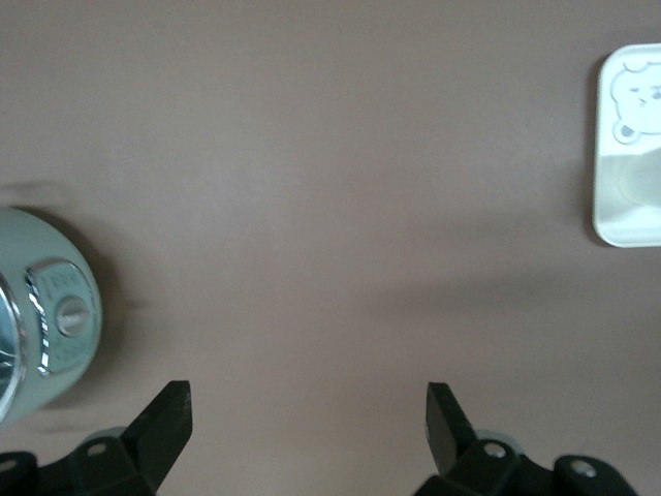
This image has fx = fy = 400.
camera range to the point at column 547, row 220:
0.470 m
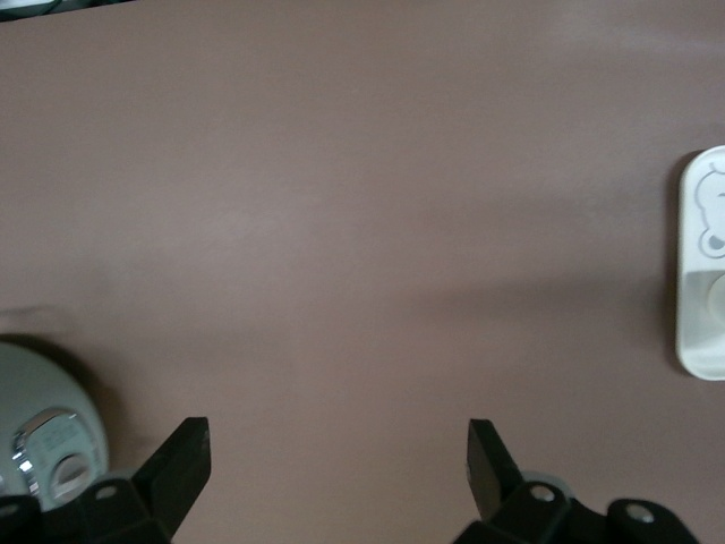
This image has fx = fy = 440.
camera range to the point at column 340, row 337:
0.455 m
